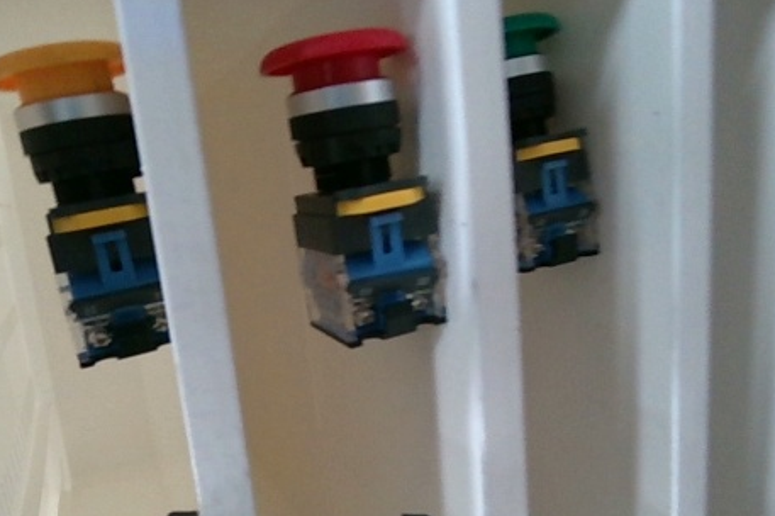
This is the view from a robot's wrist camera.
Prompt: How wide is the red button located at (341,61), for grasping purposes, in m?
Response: approx. 0.012m

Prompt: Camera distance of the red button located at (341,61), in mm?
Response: approx. 161mm

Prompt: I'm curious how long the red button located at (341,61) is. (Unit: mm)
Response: approx. 38mm

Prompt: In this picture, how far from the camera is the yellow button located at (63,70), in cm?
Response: approx. 15.4cm

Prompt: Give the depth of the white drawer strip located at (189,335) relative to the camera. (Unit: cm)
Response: approx. 12.7cm

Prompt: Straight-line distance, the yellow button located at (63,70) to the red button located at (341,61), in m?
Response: approx. 0.066m

